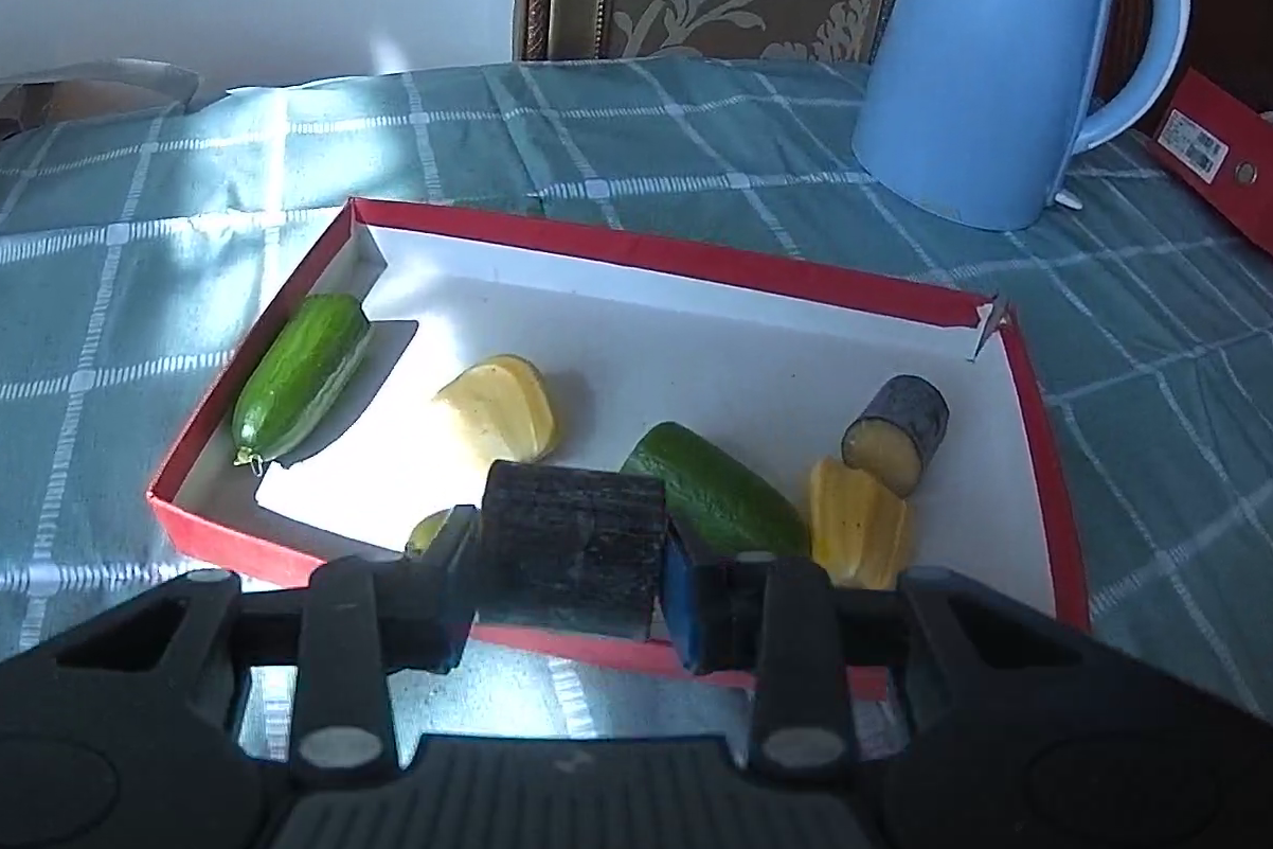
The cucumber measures 0.03 metres across.
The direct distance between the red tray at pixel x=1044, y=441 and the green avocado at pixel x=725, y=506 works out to 0.14 metres.
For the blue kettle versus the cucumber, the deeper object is the blue kettle.
